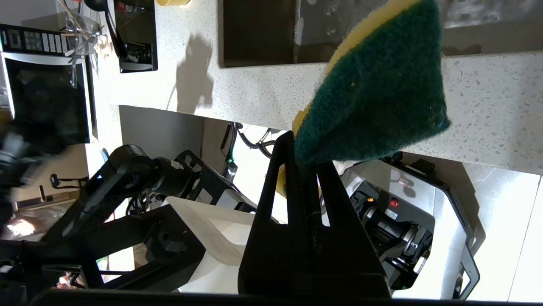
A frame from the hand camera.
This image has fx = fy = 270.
<question>When you look at this picture and think about how far things are from the camera, which would you say is nearer, the spot at (x=480, y=107) or the spot at (x=467, y=172)?</question>
<answer>spot at (x=480, y=107)</answer>
<question>From where the camera sits, does the spot at (x=290, y=171) lie nearer than the spot at (x=161, y=242)? Yes or no?</question>
<answer>yes</answer>
<question>Tell me if the spot at (x=322, y=113) is beyond 4.5 cm from the camera. Yes or no?</question>
<answer>yes</answer>
